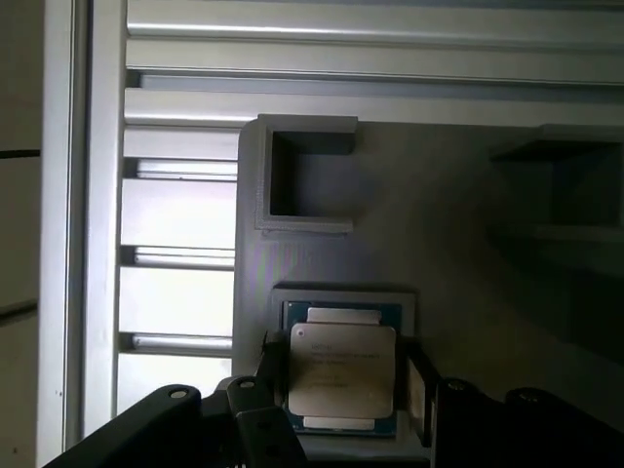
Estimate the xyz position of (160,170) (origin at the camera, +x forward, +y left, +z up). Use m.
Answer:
(0.173, 0.069, 0.031)

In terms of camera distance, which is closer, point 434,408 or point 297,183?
point 434,408

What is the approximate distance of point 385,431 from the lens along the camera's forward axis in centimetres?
15.7

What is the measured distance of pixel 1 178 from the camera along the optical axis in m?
1.011

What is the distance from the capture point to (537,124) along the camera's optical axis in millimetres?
166

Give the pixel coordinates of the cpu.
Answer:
(343, 370)

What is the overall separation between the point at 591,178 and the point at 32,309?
1.244 meters

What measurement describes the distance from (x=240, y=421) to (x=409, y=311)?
0.284 ft

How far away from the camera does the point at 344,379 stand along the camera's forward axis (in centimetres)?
15.4

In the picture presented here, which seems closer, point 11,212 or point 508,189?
point 508,189

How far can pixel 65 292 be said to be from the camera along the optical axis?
173mm

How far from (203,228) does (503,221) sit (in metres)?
0.130

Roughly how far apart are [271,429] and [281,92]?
0.137 m

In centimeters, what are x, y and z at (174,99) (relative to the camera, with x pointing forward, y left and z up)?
(17.0, 6.2, 6.2)

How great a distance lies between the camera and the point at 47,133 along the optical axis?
6.69 inches

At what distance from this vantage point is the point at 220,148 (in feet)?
0.561

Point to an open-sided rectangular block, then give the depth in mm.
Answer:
(307, 175), 164 mm

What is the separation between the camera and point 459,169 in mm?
163

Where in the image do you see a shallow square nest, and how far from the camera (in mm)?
[341, 293], 156 mm

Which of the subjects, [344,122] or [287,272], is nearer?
[344,122]
